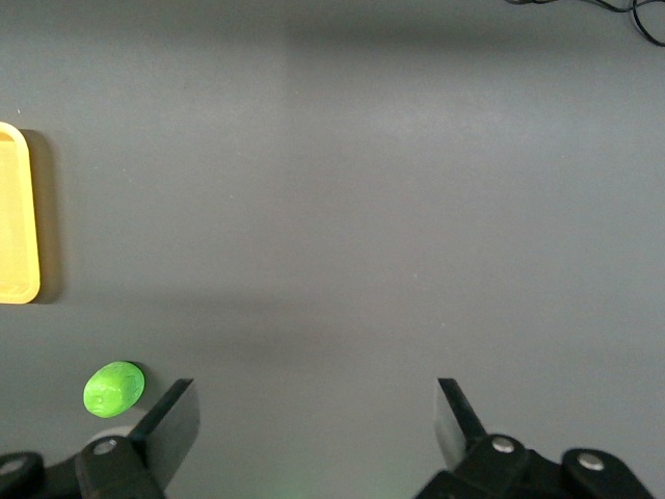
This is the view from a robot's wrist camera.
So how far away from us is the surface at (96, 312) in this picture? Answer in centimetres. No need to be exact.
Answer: It's roughly 63 centimetres from the lens.
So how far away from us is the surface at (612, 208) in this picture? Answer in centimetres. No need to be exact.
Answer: It's roughly 56 centimetres from the lens.
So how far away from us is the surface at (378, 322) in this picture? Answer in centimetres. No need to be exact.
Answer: It's roughly 61 centimetres from the lens.
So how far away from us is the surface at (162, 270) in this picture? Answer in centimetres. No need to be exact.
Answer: It's roughly 61 centimetres from the lens.
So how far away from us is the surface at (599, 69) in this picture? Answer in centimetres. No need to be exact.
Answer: It's roughly 53 centimetres from the lens.
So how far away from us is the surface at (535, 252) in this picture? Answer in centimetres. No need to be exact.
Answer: It's roughly 58 centimetres from the lens.
